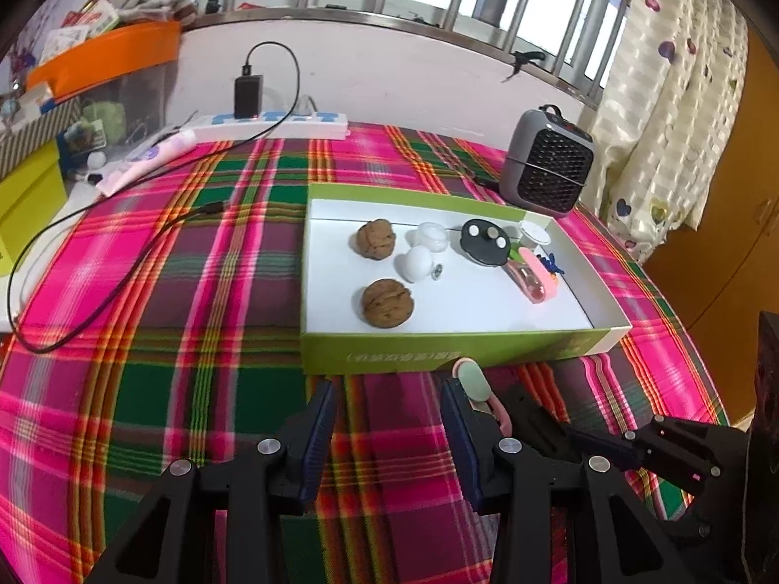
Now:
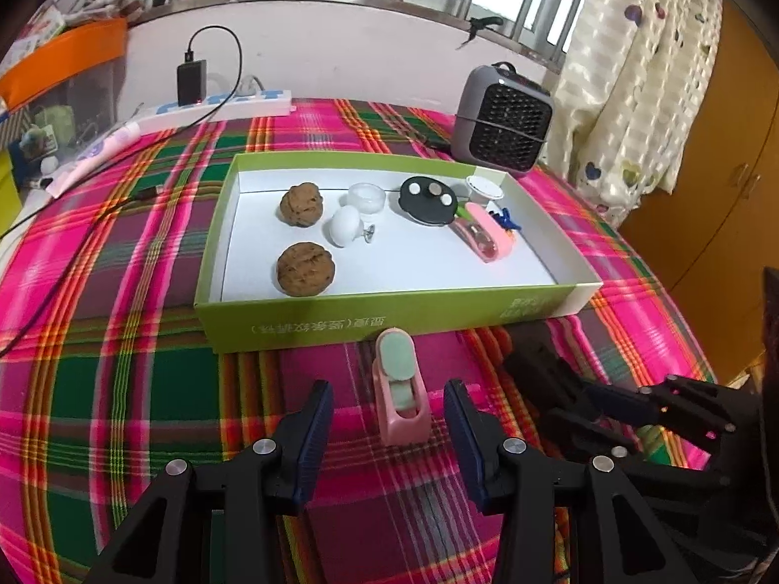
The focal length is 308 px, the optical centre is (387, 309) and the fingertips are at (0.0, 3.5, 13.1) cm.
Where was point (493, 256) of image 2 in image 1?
[541, 298]
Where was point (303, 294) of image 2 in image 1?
[386, 326]
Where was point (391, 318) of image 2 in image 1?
[464, 353]
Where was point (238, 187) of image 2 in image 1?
[310, 214]
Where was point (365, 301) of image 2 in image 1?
[450, 340]
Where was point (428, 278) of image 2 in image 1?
[486, 316]
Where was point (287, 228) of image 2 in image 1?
[361, 259]
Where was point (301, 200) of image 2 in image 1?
[378, 236]
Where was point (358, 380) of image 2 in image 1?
[431, 404]
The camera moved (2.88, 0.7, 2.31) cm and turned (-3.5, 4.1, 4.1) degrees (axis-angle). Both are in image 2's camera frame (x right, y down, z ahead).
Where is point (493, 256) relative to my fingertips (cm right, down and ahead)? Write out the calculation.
In image 1: (541, 298)
Lens distortion: too large to triangulate
Depth by eye ≈ 20.4 cm
Right of the camera ≈ 7.4 cm
Down from the camera ≈ -3.7 cm
From the fingertips = (right, down, depth) - fingertips = (7.4, -3.7, 20.4) - (0.0, 3.5, 13.1) = (7.4, -7.2, 7.3) cm
Between the fingers? no
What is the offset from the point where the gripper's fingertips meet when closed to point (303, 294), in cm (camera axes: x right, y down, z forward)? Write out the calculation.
In image 1: (386, 326)
Lens distortion: small
With the camera's turn undone = (386, 326) rotated by (3.5, -4.1, -4.1) degrees = (364, 308)
Disparity in x = 364 - 303 = 61 px
Pixels from centre = 364 - 387 = -23 px
Depth = (focal length · move right - pixels from centre · move ahead) / disparity = (308 · 2.88 - (-23) · 2.31) / 61 = (887.04 - (-53.13)) / 61 = 940.17 / 61 = 15.4 cm
Right of the camera = (x - centre x) · depth / focal length = (303 - 387) · 15.4 / 308 = -4.2 cm
Down from the camera = (y - centre y) · depth / focal length = (294 - 309) · 15.4 / 308 = -0.8 cm
From the fingertips = (right, down, depth) - fingertips = (-4.2, -0.8, 15.4) - (0.0, 3.5, 13.1) = (-4.2, -4.3, 2.3) cm
Between the fingers? no
